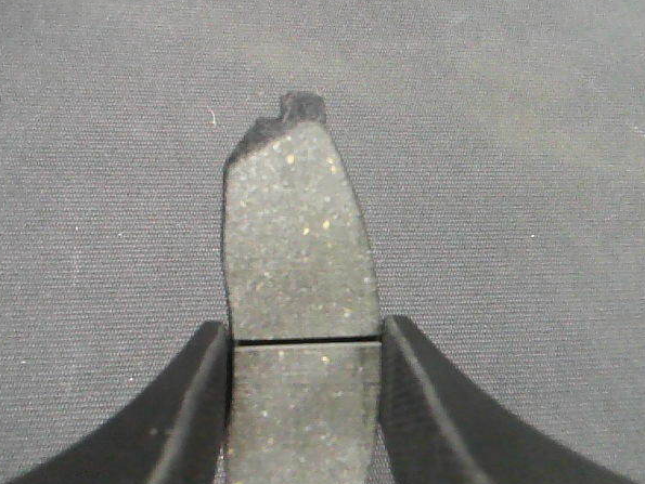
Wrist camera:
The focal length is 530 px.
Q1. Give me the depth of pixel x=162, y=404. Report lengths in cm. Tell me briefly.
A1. Measured from the camera, pixel x=162, y=404 is 8.4 centimetres away.

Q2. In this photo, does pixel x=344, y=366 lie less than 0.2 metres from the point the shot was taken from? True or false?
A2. True.

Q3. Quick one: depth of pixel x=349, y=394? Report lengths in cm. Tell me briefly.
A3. In this image, the depth of pixel x=349, y=394 is roughly 11.7 centimetres.

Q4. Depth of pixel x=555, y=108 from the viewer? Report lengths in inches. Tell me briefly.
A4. The depth of pixel x=555, y=108 is 13.0 inches.

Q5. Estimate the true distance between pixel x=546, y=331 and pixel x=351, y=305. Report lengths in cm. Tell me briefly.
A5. Taking depth into account, pixel x=546, y=331 and pixel x=351, y=305 are 18.9 centimetres apart.

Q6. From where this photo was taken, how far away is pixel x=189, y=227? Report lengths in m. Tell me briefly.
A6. Measured from the camera, pixel x=189, y=227 is 0.268 metres away.

